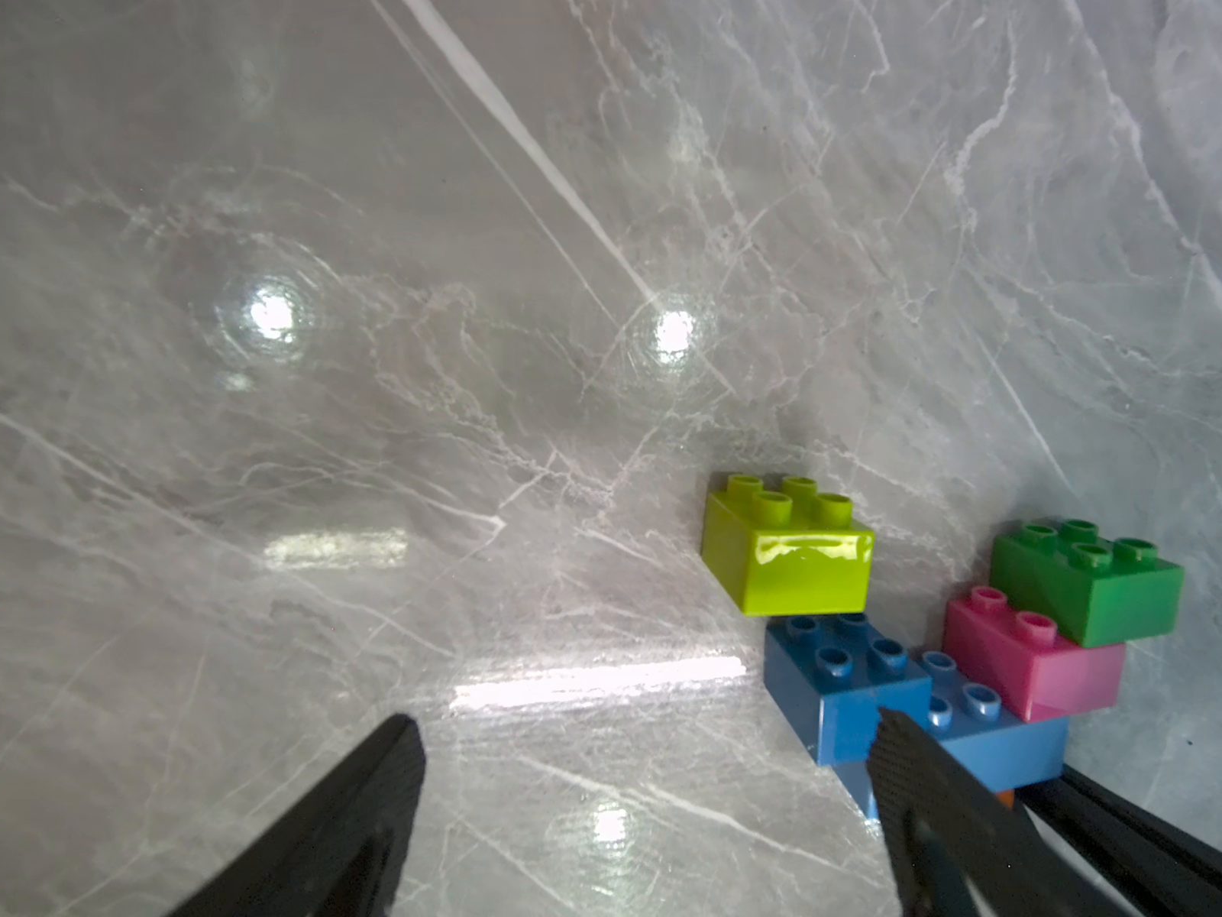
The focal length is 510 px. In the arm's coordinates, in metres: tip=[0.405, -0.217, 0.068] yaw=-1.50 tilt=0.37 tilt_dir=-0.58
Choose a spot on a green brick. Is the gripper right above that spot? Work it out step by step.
Green brick: at (1106, 587)
Spot straight below the gripper: (608, 610)
Gap right in the picture ≈ 0.132 m
Gap up in the picture ≈ 0.008 m
Picture right, in the arm's axes = (cos(yaw), sin(yaw)) = (cos(-1.50), sin(-1.50)) = (0.071, -0.997)
Picture up, in the arm's axes = (-sin(yaw), cos(yaw)) = (0.997, 0.071)
Move = gap right × picture right + gap up × picture up = 0.132 × (0.071, -0.997) + 0.008 × (0.997, 0.071) = (0.017, -0.131) m
Target = tip + move = (0.405, -0.217) + (0.017, -0.131) = (0.422, -0.348) m
Length of the move = √(0.017² + (-0.131)²) = 0.132 m
Lined up (within 0.02 m)? 0.132 ≥ 0.02, so no
